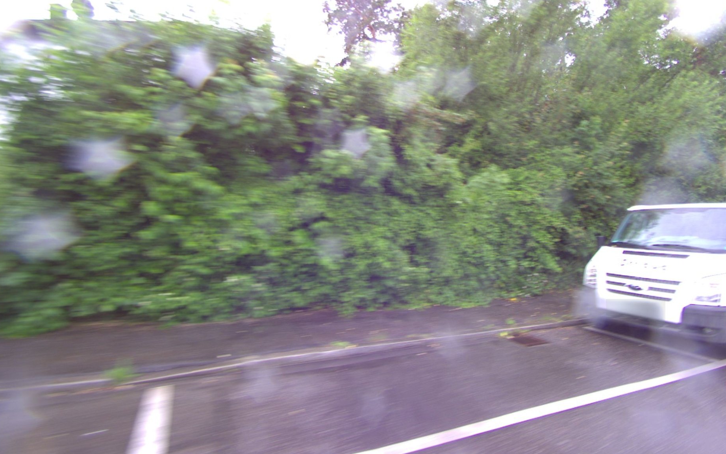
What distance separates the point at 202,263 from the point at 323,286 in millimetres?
1853

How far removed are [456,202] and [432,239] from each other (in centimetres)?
82

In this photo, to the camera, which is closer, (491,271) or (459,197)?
(459,197)

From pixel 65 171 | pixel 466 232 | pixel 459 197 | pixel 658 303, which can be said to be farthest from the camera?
pixel 466 232

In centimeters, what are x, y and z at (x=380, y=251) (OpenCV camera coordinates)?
(30, 39, 646)

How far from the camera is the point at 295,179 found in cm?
620

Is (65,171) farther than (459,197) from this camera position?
No

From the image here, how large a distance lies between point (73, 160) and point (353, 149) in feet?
12.8

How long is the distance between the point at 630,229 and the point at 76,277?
24.1 feet

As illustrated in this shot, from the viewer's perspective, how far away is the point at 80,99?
4.77m

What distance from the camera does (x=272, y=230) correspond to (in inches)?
230

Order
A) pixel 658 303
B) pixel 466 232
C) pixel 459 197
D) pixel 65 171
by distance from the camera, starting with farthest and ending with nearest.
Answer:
1. pixel 466 232
2. pixel 459 197
3. pixel 65 171
4. pixel 658 303

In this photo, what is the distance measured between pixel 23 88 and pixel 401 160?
5390 millimetres

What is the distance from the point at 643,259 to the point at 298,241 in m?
4.84

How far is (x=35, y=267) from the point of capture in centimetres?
470

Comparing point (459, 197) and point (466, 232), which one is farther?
point (466, 232)

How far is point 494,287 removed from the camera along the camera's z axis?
7.85 m

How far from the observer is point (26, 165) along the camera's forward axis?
15.8ft

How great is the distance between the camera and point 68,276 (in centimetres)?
489

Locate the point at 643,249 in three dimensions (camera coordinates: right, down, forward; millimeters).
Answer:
(3816, 300, 5184)

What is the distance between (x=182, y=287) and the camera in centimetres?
521

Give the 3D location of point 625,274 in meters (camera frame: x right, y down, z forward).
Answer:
(3.59, 0.63, 5.23)

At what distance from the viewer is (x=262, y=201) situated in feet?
19.5
